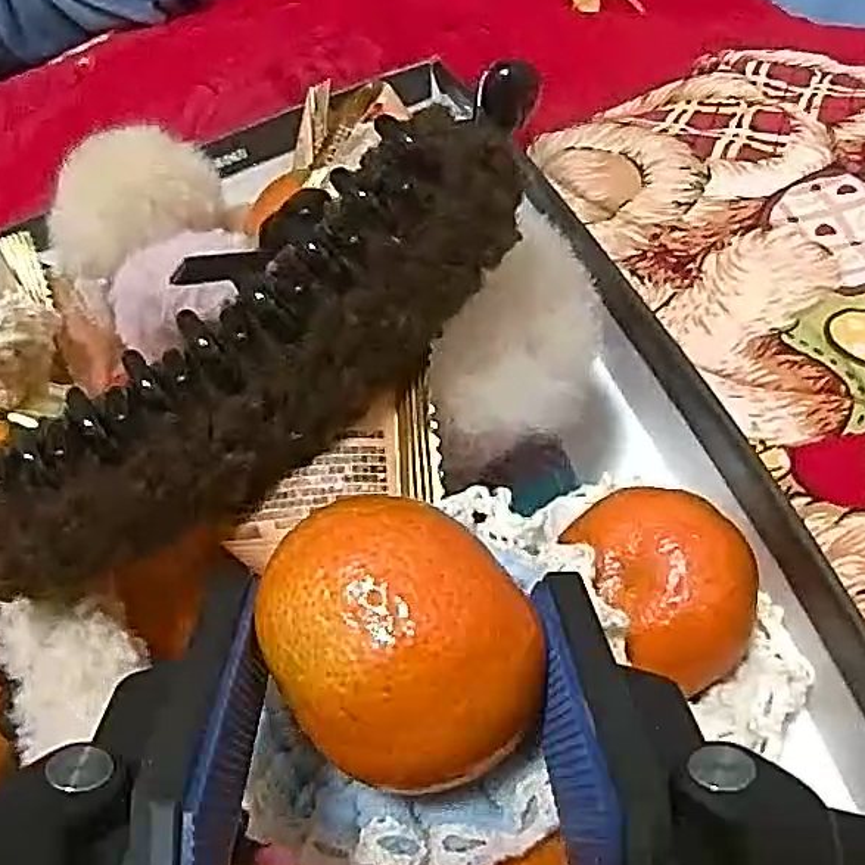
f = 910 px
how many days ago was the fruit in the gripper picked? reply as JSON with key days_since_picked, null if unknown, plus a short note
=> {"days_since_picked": null, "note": "can't tell from a photo"}
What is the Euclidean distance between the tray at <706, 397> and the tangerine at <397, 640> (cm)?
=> Roughly 9.8 cm.
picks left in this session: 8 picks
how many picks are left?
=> 8 picks
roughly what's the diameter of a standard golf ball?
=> About 43 mm
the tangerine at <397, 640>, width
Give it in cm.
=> 3.0 cm wide.
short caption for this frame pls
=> Gripper holding an orange citrus fruit over a cluttered tray
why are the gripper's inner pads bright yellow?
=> They aren't yellow, the inner pads are blue.
